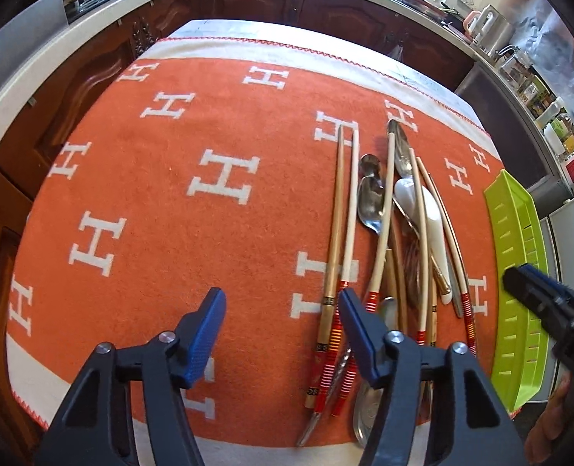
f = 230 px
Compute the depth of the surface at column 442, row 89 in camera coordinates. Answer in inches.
I'd estimate 14 inches.
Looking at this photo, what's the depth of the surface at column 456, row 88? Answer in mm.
I'd estimate 683 millimetres.
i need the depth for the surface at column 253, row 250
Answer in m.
Maybe 0.15 metres.
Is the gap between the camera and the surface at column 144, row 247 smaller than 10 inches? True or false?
true
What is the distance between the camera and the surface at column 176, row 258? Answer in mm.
143 millimetres, roughly.
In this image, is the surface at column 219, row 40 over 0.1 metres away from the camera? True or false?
true
